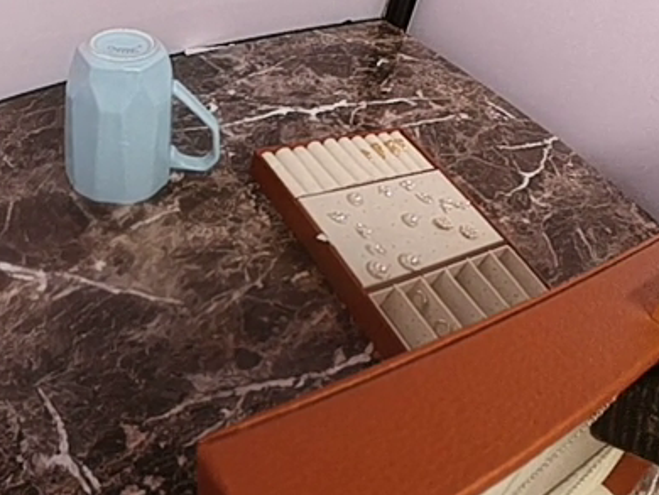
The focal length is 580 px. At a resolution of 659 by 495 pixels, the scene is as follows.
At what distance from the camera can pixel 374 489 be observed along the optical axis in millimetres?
75

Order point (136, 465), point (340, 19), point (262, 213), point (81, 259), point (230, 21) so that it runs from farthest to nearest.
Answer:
point (340, 19)
point (230, 21)
point (262, 213)
point (81, 259)
point (136, 465)

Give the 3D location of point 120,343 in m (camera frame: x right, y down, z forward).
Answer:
(-0.124, 0.057, 0.326)

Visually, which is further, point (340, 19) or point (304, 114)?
point (340, 19)

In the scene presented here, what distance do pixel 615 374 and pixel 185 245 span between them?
1.094ft

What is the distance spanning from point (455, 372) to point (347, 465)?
28 mm

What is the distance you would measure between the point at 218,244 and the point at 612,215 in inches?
16.80

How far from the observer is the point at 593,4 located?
0.637 meters

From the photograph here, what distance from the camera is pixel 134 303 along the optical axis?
1.146 ft

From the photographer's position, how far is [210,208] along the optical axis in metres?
0.426

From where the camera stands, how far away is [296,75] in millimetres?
605

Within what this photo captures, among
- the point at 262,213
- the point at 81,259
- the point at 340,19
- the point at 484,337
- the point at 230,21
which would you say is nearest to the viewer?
the point at 484,337

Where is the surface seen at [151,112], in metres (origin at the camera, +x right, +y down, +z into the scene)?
(-0.117, -0.091, 0.367)

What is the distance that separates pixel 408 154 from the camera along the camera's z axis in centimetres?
50.7

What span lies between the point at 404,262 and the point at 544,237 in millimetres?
188

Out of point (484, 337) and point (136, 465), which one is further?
point (136, 465)

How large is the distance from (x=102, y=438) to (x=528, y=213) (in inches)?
16.60

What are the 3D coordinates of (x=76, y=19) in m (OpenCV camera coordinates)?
(-0.237, -0.225, 0.493)

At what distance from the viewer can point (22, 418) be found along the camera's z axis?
27.5 cm

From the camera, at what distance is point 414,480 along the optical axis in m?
0.076

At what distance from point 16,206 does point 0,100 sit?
0.173 metres

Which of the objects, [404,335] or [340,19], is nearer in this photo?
[404,335]

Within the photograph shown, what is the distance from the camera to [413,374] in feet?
0.310
